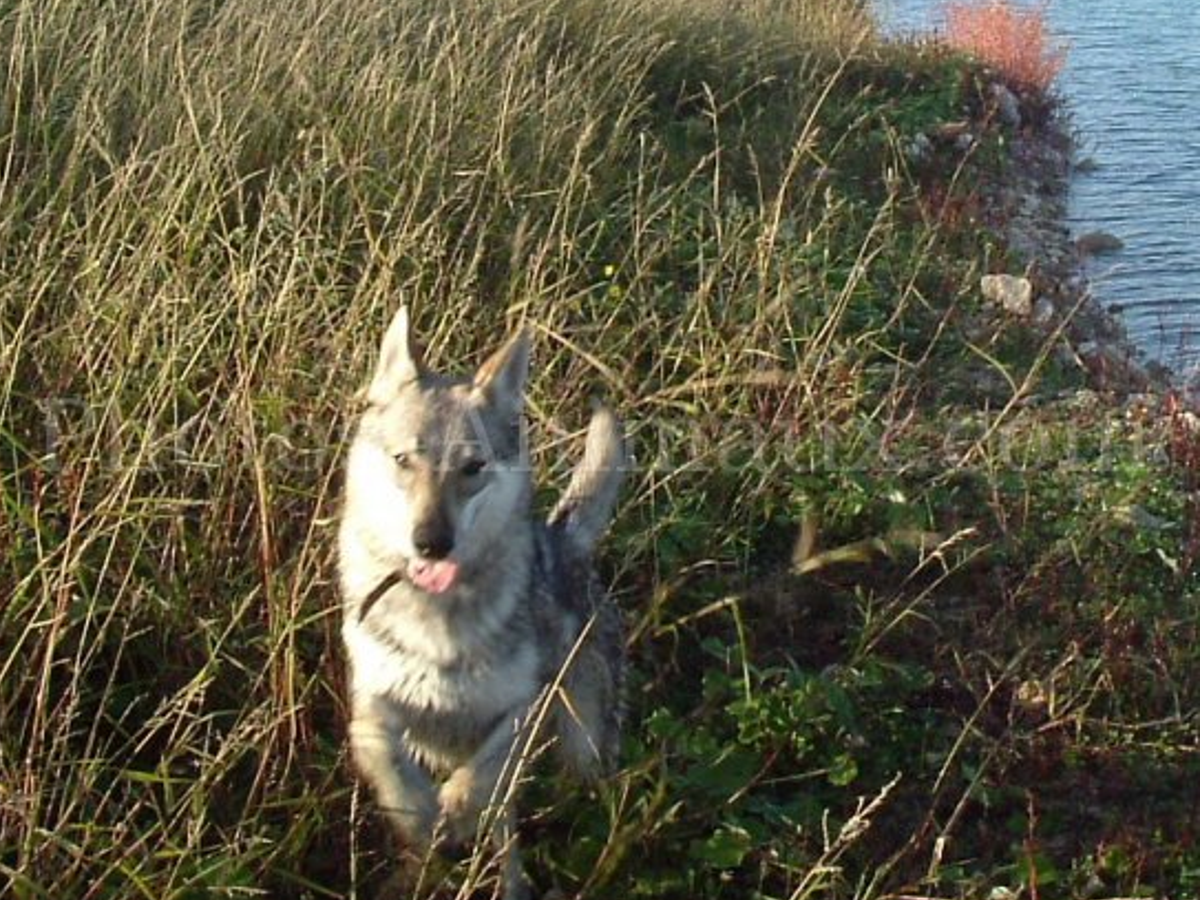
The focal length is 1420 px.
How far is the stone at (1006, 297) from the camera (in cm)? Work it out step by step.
Edge pixels: (980, 292), (1033, 292)
Real size ~ 27.7 cm
Size in the image = 1033 - 980 = 53 px
Distance from the camera = focal length * real size / size in the image = 1420 * 27.7 / 53 = 742.2 cm
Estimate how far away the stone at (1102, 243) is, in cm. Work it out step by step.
Edge pixels: (1076, 247), (1122, 240)
Real size ~ 33.2 cm
Size in the image = sqrt((1122 - 1076)**2 + (247 - 240)**2) = 47 px
Distance from the camera = focal length * real size / size in the image = 1420 * 33.2 / 47 = 1003.1 cm
